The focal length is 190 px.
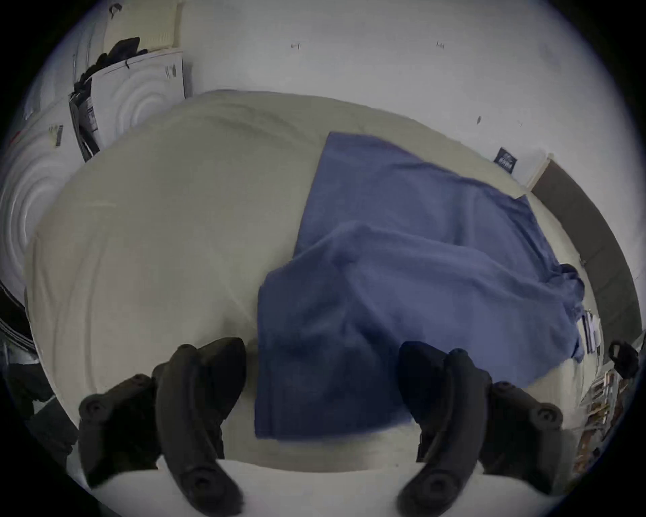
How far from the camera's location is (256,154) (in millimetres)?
202

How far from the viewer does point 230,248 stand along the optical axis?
12.3cm

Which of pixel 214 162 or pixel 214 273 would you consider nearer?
pixel 214 273

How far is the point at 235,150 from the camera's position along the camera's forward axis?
20.7 cm

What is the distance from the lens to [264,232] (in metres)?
0.135

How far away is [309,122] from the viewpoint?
1.014 feet

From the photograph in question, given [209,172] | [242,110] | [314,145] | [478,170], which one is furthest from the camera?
[478,170]

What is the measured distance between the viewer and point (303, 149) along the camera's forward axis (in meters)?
0.223

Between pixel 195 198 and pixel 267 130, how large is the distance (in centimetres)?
19.1

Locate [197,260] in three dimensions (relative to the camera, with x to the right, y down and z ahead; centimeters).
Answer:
(-8.7, 0.1, 11.4)

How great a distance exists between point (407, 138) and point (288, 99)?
41.2 centimetres

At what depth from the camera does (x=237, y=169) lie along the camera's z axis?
0.590 ft

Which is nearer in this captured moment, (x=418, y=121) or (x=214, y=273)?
(x=214, y=273)

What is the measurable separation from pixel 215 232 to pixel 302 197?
0.260ft

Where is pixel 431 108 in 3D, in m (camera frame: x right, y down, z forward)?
(0.525, -0.736, 0.639)

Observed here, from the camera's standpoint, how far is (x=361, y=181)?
194 millimetres

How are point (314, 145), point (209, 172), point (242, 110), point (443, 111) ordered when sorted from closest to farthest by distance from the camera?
point (209, 172)
point (314, 145)
point (242, 110)
point (443, 111)

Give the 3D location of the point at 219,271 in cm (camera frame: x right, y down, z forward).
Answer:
(-6.7, 0.8, 11.2)

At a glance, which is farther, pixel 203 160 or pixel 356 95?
pixel 356 95

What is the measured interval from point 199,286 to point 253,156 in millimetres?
171

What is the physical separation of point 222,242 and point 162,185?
13.2 centimetres

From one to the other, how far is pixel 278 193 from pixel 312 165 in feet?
0.220

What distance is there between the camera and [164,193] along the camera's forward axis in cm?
14.6
